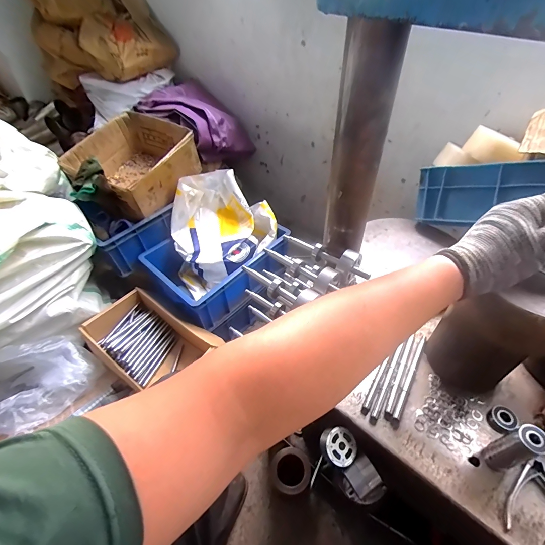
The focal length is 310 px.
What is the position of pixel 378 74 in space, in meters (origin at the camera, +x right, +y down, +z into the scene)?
(0.112, -0.211, 0.330)

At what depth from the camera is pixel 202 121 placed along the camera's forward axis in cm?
102.8

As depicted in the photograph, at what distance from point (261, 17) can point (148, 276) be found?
920 mm

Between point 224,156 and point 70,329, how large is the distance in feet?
2.595

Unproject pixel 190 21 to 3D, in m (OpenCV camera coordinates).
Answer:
(-0.294, -0.905, 1.119)

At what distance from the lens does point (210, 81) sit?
1253 millimetres

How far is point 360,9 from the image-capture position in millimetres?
262

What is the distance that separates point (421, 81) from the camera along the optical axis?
81.2 cm

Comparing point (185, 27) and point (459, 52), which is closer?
point (459, 52)

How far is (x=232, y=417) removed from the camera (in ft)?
0.720

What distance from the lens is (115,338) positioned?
2.971 ft

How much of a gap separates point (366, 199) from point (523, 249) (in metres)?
0.199

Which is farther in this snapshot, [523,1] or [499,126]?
[499,126]

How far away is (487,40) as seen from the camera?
0.697 meters

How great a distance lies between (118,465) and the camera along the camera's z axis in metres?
0.188

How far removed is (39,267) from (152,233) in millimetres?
294

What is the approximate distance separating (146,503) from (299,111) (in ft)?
3.805

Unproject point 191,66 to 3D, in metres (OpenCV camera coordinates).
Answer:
(-0.328, -0.838, 1.263)

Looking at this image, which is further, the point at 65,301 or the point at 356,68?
the point at 65,301

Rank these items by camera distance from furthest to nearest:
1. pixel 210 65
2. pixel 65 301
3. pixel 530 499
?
pixel 210 65, pixel 65 301, pixel 530 499

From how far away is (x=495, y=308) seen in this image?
34.6 cm

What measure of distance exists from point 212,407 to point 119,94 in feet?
4.425

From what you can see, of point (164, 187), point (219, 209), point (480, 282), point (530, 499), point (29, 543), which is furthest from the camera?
point (219, 209)
